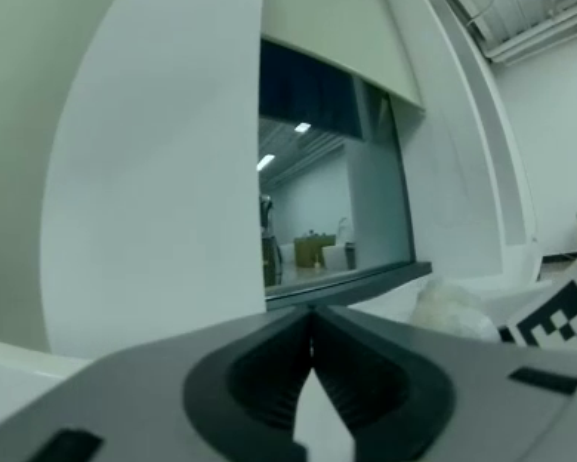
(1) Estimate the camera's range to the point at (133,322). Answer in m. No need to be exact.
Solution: About 0.17 metres
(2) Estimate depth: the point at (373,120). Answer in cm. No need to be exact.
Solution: About 102 centimetres
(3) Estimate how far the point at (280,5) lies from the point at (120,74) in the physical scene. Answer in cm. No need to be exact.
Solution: About 55 centimetres
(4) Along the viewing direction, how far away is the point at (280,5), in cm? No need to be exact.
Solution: About 43 centimetres
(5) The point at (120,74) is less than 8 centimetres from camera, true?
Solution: No
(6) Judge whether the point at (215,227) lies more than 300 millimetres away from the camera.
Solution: No
